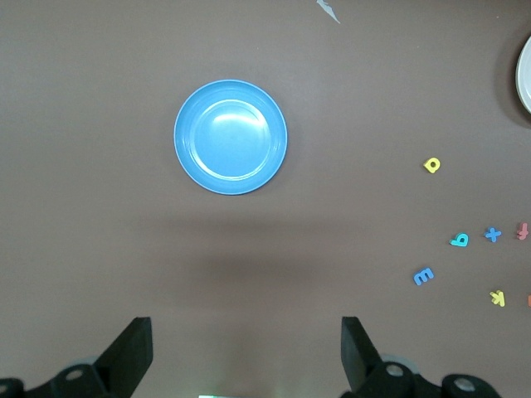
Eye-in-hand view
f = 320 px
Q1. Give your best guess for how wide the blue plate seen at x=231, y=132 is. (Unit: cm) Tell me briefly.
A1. Looks like 19.5 centimetres.

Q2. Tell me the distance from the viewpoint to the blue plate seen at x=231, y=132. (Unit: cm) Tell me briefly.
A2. That's 57.2 centimetres.

